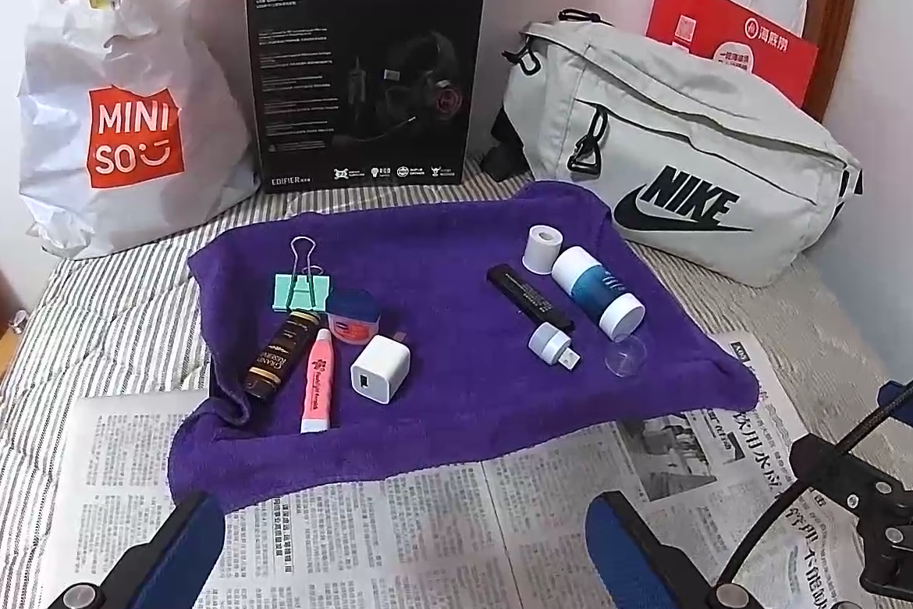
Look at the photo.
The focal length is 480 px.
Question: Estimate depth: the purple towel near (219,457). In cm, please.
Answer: 23.2 cm

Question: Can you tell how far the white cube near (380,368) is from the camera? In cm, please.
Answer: 28.0 cm

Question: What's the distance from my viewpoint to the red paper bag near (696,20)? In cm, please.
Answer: 34.7 cm

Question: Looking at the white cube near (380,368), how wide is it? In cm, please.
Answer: 3.0 cm

